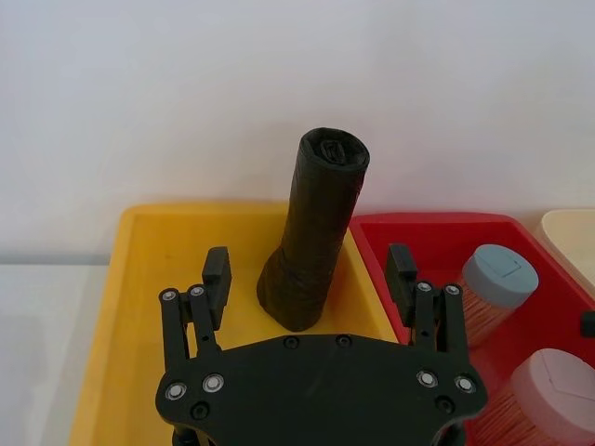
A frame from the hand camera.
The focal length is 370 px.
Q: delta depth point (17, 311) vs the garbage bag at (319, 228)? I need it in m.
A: 0.057 m
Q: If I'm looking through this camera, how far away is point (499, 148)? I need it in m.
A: 0.351 m
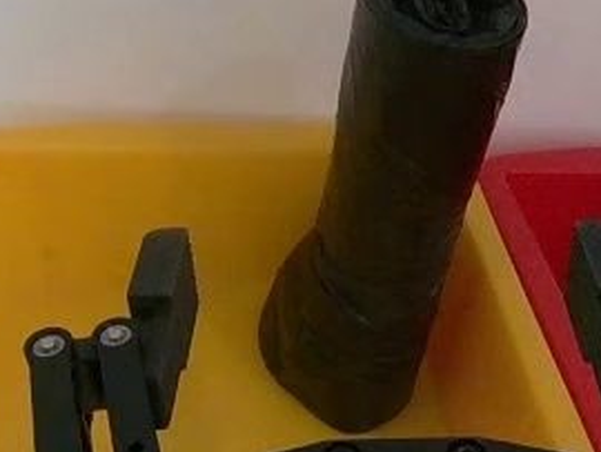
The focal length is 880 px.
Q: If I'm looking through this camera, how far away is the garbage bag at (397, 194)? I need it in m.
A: 0.245 m
